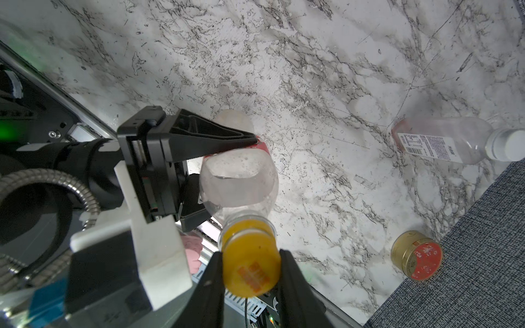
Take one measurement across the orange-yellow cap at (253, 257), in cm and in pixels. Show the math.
Actual span ≈ 2.6 cm
Edge pixels: (222, 259), (279, 256)
Span in the image = √((279 - 222)² + (259 - 256)²) = 57 px
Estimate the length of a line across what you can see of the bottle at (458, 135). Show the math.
Actual span ≈ 6.6 cm
Edge pixels: (458, 117), (458, 162)
Span in the image = 162 - 117 = 45 px
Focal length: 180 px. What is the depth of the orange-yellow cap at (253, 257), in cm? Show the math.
Depth = focal length · actual span / span in the image = 180 · 2.6 / 57 = 8.2 cm
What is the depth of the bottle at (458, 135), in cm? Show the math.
Depth = focal length · actual span / span in the image = 180 · 6.6 / 45 = 26.4 cm
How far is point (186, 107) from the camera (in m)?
0.304
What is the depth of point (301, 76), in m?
0.327
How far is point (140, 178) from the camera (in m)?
0.137
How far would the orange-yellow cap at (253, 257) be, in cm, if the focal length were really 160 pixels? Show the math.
Depth = focal length · actual span / span in the image = 160 · 2.6 / 57 = 7.3 cm
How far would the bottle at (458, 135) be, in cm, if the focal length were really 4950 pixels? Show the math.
Depth = focal length · actual span / span in the image = 4950 · 6.6 / 45 = 726.0 cm
